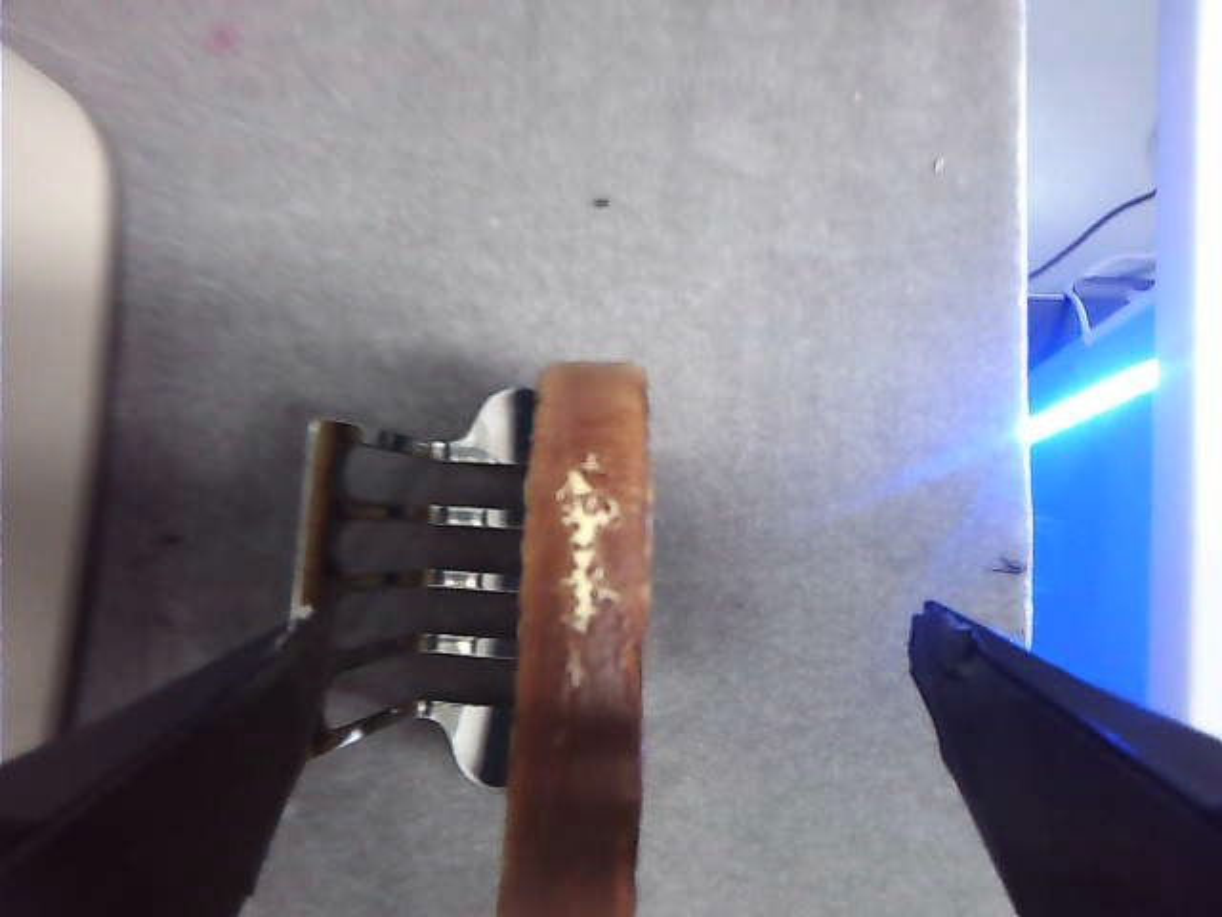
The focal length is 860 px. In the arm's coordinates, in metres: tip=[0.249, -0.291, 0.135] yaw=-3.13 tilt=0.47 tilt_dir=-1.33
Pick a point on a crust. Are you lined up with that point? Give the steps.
Crust: pixel (583, 633)
Spot straight below the gripper: (624, 634)
Offset right in the image ≈ -0.003 m
Offset up in the image ≈ 0.002 m
Image right, in the arm's axes = (cos(yaw), sin(yaw)) = (cos(-3.13), sin(-3.13)) = (-1.000, -0.012)
Image up, in the arm's axes = (-sin(yaw), cos(yaw)) = (0.012, -1.000)
Move = offset right * image right + offset up * image up = -0.003 * (-1.000, -0.012) + 0.002 * (0.012, -1.000) = (0.003, -0.002) m
Goal = tip + move = (0.249, -0.291) + (0.003, -0.002) = (0.252, -0.293) m
Length of the move = sqrt(0.003^2 + (-0.002)^2) = 0.004 m
Lined up (within 0.02 m)? 0.004 < 0.02, so yes
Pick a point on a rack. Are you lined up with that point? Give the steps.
Rack: pixel (411, 575)
Spot straight below the gripper: (624, 634)
Offset right in the image ≈ -0.078 m
Offset up in the image ≈ 0.005 m
Image right, in the arm's axes = (cos(yaw), sin(yaw)) = (cos(-3.13), sin(-3.13)) = (-1.000, -0.012)
Image up, in the arm's axes = (-sin(yaw), cos(yaw)) = (0.012, -1.000)
Move = offset right * image right + offset up * image up = -0.078 * (-1.000, -0.012) + 0.005 * (0.012, -1.000) = (0.078, -0.004) m
Goal = tip + move = (0.249, -0.291) + (0.078, -0.004) = (0.327, -0.295) m
Length of the move = sqrt(0.078^2 + (-0.004)^2) = 0.078 m
Lined up (within 0.02 m)? 0.078 >= 0.02, so no
